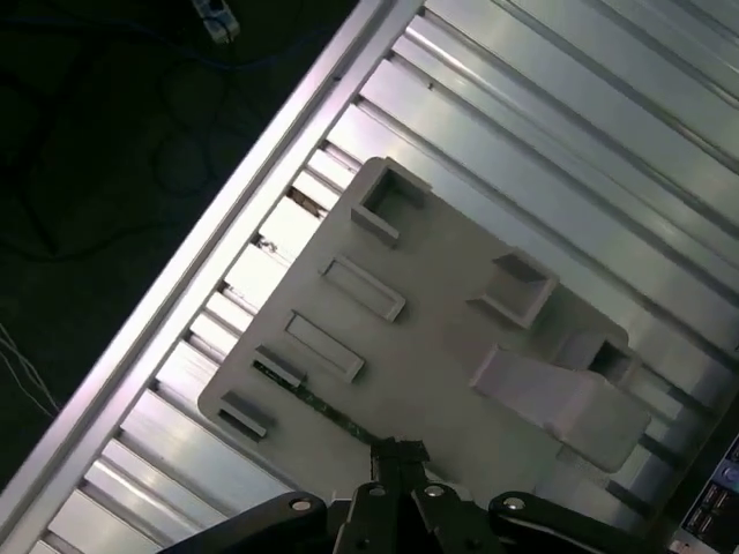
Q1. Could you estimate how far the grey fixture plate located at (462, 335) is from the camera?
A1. 304 millimetres.

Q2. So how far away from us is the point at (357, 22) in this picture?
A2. 317 millimetres.

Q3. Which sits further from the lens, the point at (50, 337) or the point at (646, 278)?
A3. The point at (50, 337).

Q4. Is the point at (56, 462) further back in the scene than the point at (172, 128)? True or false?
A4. False.

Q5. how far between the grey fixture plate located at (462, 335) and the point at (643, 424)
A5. 144 millimetres.

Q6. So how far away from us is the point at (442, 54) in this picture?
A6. 321 millimetres.

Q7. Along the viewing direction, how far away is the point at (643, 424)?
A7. 167 millimetres.

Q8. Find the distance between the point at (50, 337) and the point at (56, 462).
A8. 997 millimetres.

